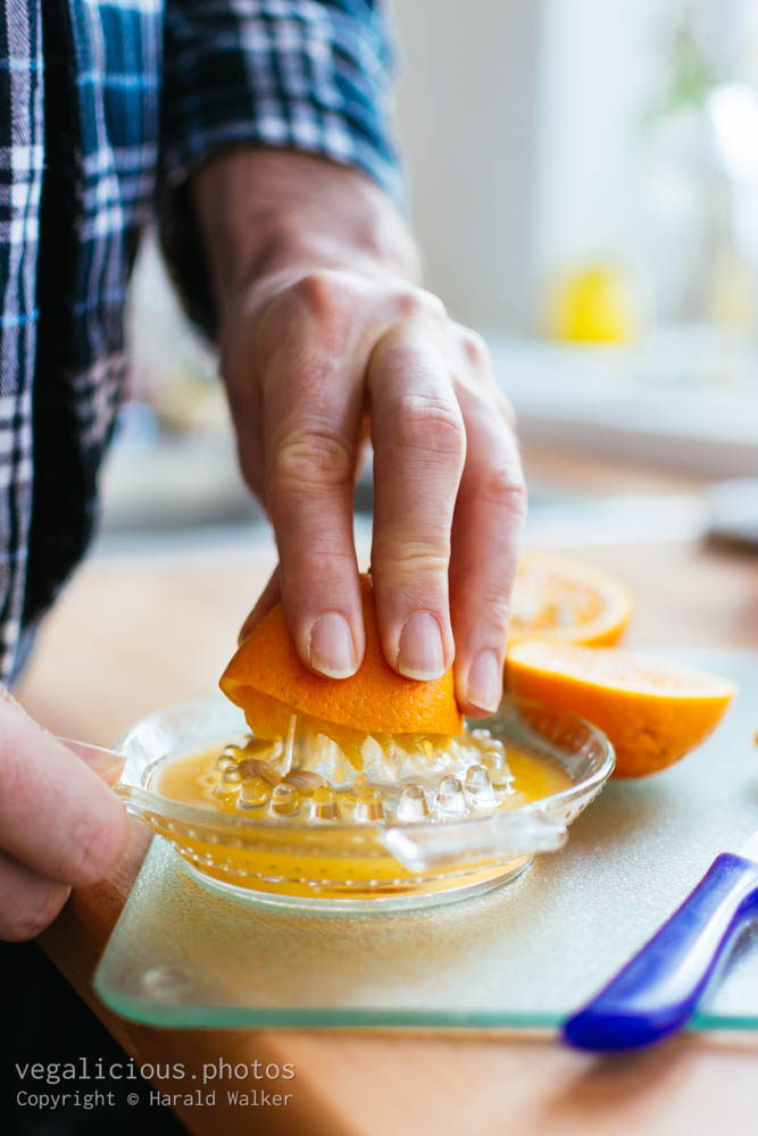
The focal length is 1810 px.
If you measured straight from the spot at pixel (x=417, y=385) to the orange half seen at (x=333, y=699) with a ruler, what would you get? Answer: 10.4cm
What's the depth of the glass citrus juicer seen at (x=356, y=782) in this frame? Answer: 54.0cm
Using depth, how far is the spot at pixel (x=69, y=940) from the glass citrus juicer seen at (x=356, y=782)? Answer: 9.6cm
Say the depth of the orange half seen at (x=333, y=699). Answer: 52.7cm
Has the spot at pixel (x=69, y=940) got more than 30cm of space between it and the camera? (Y/N) Answer: Y
Find out if the spot at pixel (x=325, y=809) is farther than 90cm from the camera
(Y/N) Answer: N
How far into the scene is the spot at pixel (x=359, y=718), counting from the camera? Answer: 52.7cm
